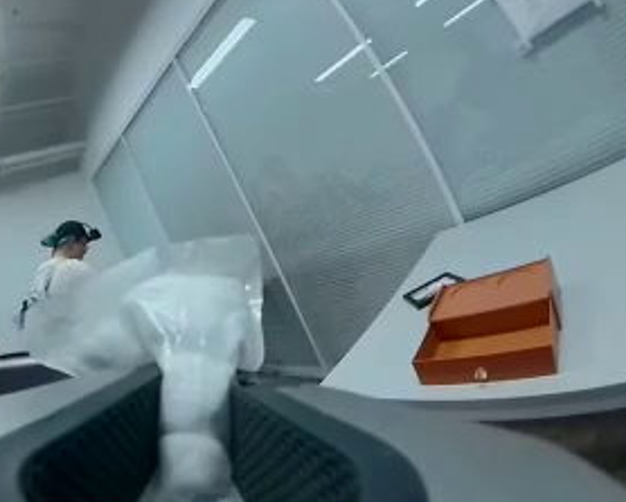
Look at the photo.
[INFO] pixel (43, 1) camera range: 173.9 centimetres.
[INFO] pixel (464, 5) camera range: 112.4 centimetres.
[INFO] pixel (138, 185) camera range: 270.8 centimetres.
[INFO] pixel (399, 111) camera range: 142.8 centimetres.
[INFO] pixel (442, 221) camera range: 153.6 centimetres.
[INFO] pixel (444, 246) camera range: 132.1 centimetres.
